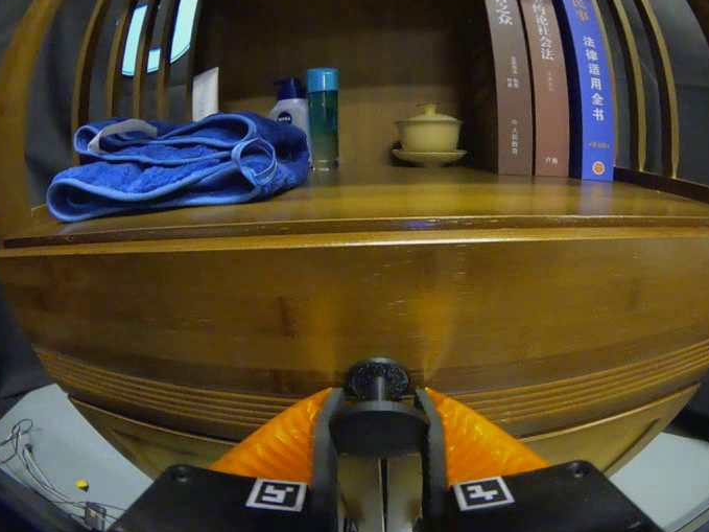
How far into the scene is the folded blue towel at <175, 163>, counting from the camera? Reply in plain English.
=> Depth: 0.18 metres.
The saucer at <430, 159> from the tall teal-capped bottle at <322, 117>, distance? Reply in plain English.
=> approx 0.14 metres
Point <539, 143> vs point <307, 100>, which is nearer the lens? Reply in plain English.
=> That would be point <539, 143>.
Could you tell me how far apart point <558, 189> and the folded blue towel at <175, 163> really are? Reply in plain English.
=> Close to 0.25 metres.
Could you check which is nearer to the camera, the tall teal-capped bottle at <322, 117> or point <244, 409>? Reply in plain English.
=> Point <244, 409> is nearer the lens.
Say the depth of the saucer at <430, 159>. Reply in plain English.
=> Roughly 0.35 metres from the viewpoint.
Using depth, how far is point <539, 143> from point <307, 100>? Reply in plain English.
=> Straight line: 0.28 metres.
